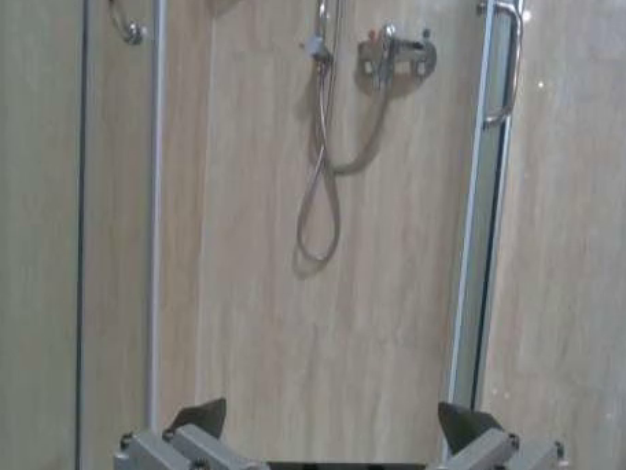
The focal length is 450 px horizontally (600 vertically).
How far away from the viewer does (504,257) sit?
1.101 meters

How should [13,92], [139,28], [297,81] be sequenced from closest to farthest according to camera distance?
[139,28] < [13,92] < [297,81]

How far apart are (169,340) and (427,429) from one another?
715 millimetres

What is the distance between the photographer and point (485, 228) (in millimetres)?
772

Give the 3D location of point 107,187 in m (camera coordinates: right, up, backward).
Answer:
(-0.463, 0.081, -1.014)

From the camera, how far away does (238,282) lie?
4.289ft

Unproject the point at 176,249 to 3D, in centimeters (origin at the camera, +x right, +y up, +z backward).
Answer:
(-38.2, -3.0, -125.6)

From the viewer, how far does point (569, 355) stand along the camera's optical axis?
1.063 m

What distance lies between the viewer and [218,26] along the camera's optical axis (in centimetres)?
134.7

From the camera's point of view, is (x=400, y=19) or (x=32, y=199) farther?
(x=400, y=19)

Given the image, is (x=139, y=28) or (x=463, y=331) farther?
(x=463, y=331)

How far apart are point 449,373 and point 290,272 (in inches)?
23.10

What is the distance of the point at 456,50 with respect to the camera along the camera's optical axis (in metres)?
1.148

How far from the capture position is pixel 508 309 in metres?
1.106

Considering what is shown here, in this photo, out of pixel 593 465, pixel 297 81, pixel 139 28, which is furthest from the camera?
pixel 297 81

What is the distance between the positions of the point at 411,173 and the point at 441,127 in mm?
115

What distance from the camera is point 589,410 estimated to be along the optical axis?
1.047 m

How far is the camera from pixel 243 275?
1303 mm

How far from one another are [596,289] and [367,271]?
0.545m

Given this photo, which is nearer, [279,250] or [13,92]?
[13,92]

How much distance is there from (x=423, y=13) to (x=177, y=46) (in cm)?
65.0

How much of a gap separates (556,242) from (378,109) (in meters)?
0.507

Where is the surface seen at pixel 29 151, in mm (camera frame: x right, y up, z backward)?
(-492, 108, -779)
